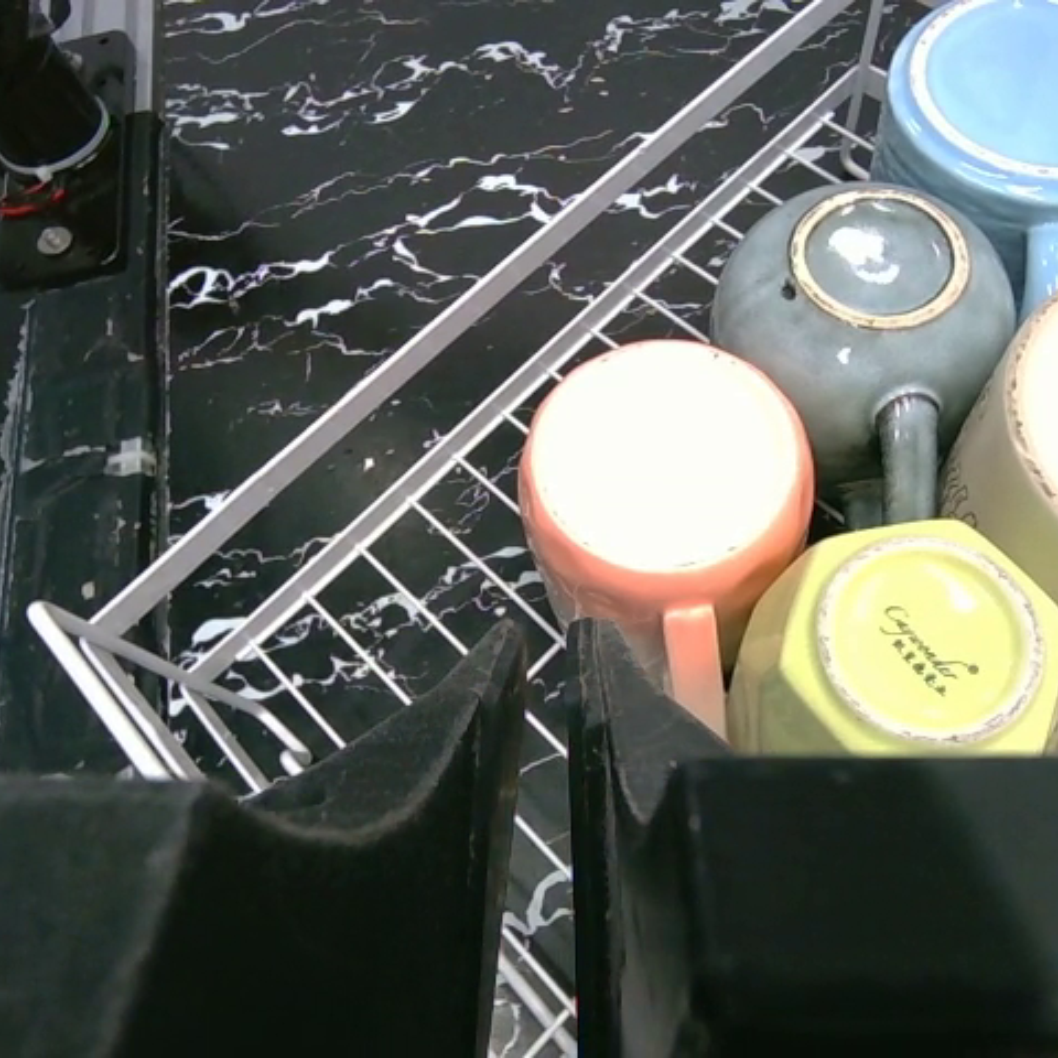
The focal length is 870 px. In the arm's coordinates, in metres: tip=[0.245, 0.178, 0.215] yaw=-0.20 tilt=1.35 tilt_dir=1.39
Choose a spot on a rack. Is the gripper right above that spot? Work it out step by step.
Rack: at (272, 732)
Spot straight below the gripper: (612, 817)
Gap right in the image ≈ -0.138 m
Gap up in the image ≈ 0.035 m
Image right, in the arm's axes = (cos(yaw), sin(yaw)) = (cos(-0.20), sin(-0.20)) = (0.980, -0.199)
Image up, in the arm's axes = (-sin(yaw), cos(yaw)) = (0.199, 0.980)
Move = gap right × image right + gap up × image up = -0.138 × (0.980, -0.199) + 0.035 × (0.199, 0.980) = (-0.128, 0.062) m
Target = tip + move = (0.245, 0.178) + (-0.128, 0.062) = (0.117, 0.240) m
Distance to move = √((-0.128)² + 0.062²) = 0.142 m
Lined up (within 0.02 m)? 0.142 ≥ 0.02, so no
